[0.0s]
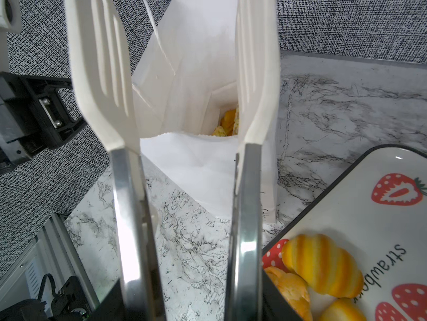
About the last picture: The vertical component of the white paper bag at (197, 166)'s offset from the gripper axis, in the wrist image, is 0.4 cm up.
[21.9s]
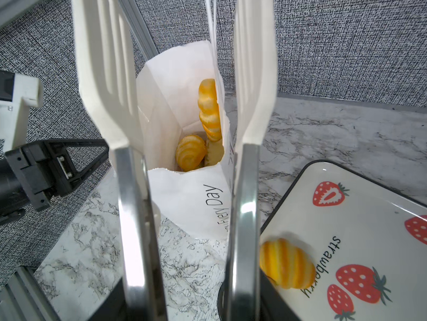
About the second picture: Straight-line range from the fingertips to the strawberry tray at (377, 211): 39.7 cm.
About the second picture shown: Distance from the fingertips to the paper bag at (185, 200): 12.8 cm.
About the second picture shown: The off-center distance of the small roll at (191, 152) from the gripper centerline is 0.5 cm left.
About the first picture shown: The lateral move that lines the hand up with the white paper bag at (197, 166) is 0.3 cm right.
